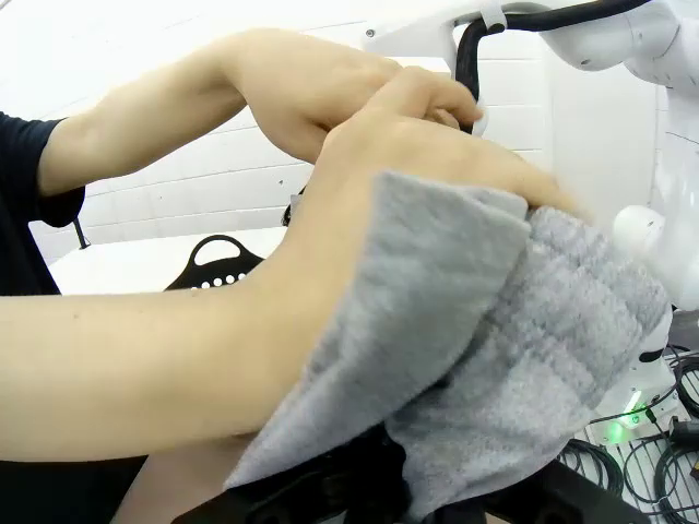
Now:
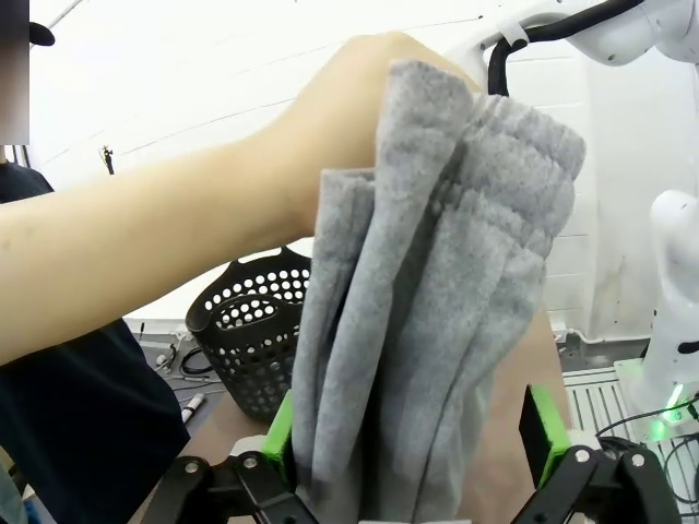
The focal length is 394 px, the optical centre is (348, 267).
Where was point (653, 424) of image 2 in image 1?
[611, 427]
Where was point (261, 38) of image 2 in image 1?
[220, 22]
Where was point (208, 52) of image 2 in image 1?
[163, 34]
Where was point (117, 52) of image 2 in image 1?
[71, 31]
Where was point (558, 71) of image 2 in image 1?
[520, 71]
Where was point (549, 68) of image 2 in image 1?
[512, 68]
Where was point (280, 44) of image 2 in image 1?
[238, 29]
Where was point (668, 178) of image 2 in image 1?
[624, 182]
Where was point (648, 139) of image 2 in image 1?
[606, 143]
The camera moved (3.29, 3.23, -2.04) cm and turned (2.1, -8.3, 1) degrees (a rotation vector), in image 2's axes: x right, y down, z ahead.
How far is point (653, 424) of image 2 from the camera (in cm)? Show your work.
In image 1: (611, 427)
Lens distortion: too large to triangulate
Depth ≈ 51.7 cm
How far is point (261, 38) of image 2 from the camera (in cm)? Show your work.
In image 1: (220, 22)
Lens distortion: too large to triangulate
Depth ≈ 160.2 cm
